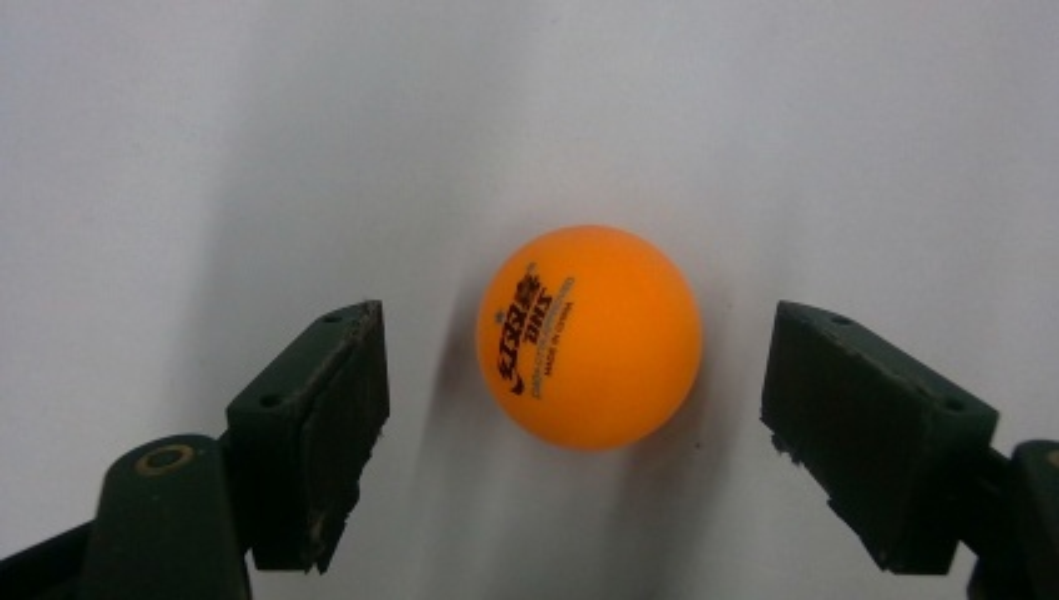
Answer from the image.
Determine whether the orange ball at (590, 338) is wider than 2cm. Yes.
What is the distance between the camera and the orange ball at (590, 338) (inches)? Roughly 3.3in.
